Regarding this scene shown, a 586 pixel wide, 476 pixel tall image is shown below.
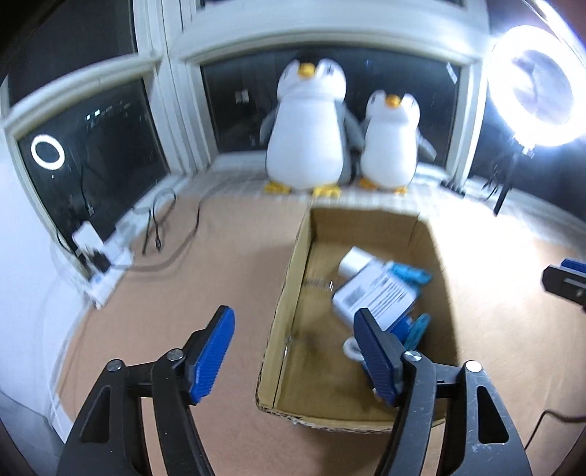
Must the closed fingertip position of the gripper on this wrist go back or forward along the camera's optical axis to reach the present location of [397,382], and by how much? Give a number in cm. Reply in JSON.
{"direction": "back", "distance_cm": 6.8}

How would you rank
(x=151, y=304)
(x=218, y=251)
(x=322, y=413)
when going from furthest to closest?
1. (x=218, y=251)
2. (x=151, y=304)
3. (x=322, y=413)

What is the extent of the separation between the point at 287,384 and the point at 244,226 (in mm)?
270

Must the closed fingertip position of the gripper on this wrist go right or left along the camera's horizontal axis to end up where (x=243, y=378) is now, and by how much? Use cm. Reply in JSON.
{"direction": "left", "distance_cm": 5.5}

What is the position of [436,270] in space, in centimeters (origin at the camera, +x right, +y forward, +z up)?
(16.5, 22.4, -2.4)

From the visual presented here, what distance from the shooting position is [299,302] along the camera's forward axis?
271 millimetres

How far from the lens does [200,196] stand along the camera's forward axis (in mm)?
482

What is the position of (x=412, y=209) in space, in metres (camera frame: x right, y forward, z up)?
(0.230, 0.392, 0.078)

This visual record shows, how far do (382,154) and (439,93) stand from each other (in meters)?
0.241

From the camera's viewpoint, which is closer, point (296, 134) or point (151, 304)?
point (151, 304)

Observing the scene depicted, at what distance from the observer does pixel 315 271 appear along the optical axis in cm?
29.8

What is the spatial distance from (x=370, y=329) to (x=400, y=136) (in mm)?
398

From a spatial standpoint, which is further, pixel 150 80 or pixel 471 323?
pixel 150 80

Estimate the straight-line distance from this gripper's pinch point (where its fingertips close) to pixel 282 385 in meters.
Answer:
0.125

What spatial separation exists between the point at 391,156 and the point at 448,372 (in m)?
0.411

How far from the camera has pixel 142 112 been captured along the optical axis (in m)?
0.393

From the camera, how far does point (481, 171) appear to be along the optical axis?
0.412 meters

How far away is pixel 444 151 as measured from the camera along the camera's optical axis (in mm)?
443

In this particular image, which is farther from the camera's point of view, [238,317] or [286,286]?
[238,317]

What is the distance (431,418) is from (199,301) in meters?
0.298

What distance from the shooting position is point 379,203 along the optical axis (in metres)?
0.412

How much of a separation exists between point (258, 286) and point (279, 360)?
4.59 inches

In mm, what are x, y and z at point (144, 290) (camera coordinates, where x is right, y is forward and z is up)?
(-243, 302, -67)

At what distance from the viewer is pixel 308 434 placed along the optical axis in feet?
0.538

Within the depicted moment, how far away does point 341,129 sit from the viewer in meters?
0.383

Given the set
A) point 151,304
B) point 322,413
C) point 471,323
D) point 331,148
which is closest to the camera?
point 322,413

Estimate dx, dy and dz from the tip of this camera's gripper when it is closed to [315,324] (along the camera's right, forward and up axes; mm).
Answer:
(24, 117, -52)
